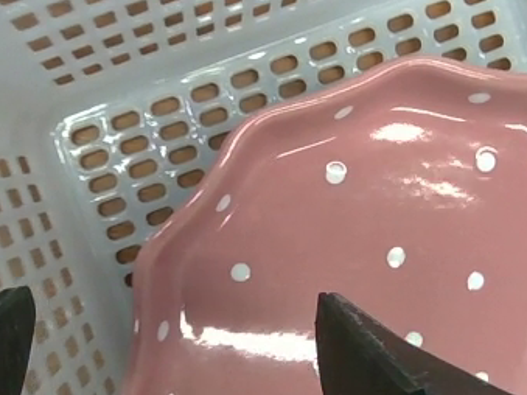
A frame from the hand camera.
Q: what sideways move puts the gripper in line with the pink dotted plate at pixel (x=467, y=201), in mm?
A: right by 96mm
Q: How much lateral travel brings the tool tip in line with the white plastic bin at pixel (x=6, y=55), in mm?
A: left by 49mm
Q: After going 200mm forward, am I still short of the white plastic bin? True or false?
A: false
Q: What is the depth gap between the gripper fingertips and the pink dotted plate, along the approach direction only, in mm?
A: 54mm
